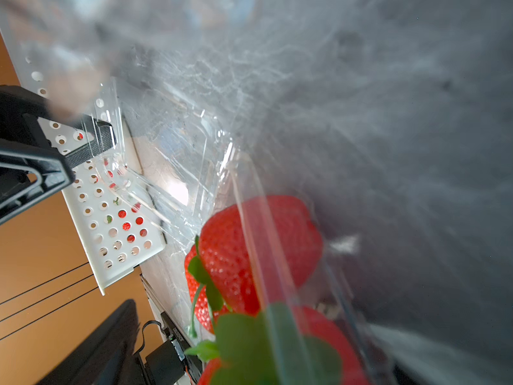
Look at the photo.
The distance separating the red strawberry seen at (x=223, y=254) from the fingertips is 3cm.
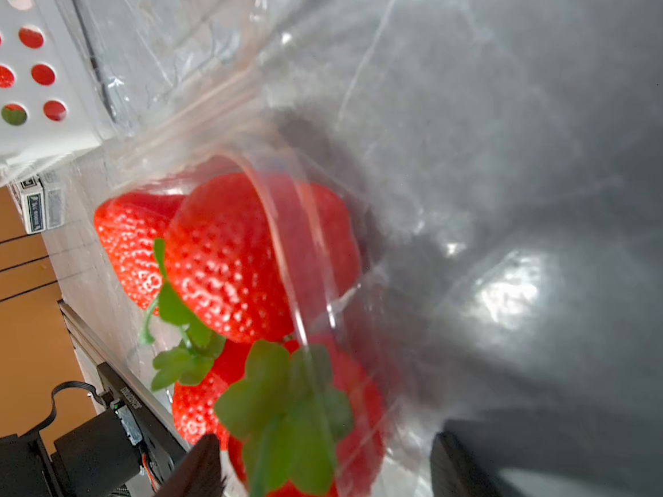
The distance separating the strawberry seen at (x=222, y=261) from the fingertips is 5cm.
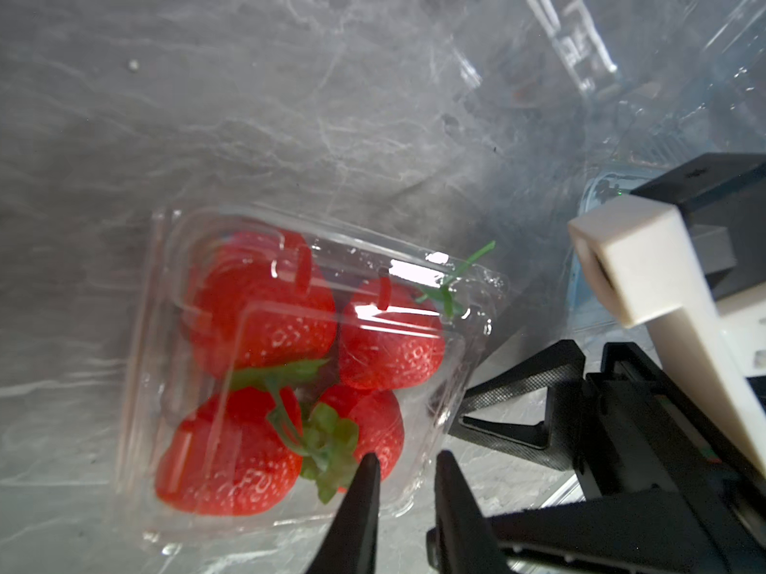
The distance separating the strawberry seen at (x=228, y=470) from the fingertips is 6cm.
